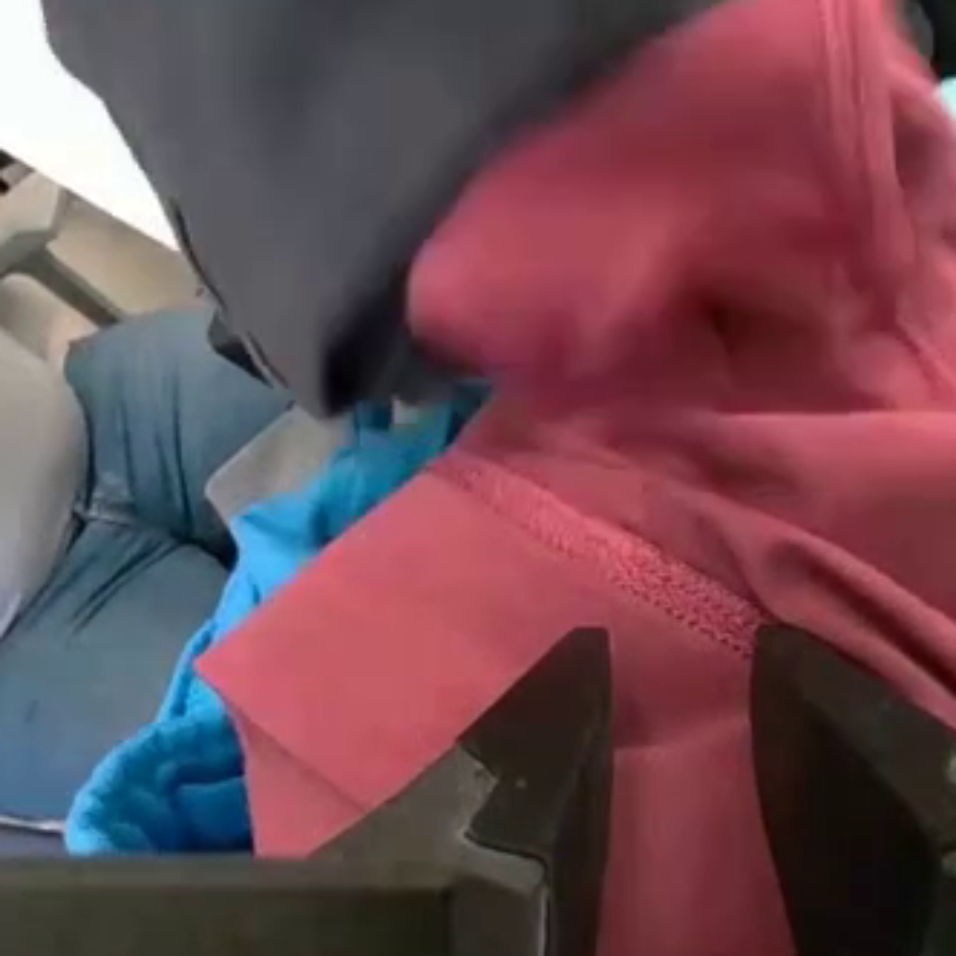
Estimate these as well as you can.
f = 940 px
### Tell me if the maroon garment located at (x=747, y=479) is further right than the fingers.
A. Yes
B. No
A.

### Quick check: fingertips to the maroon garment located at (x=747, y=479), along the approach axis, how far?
0.6 inches.

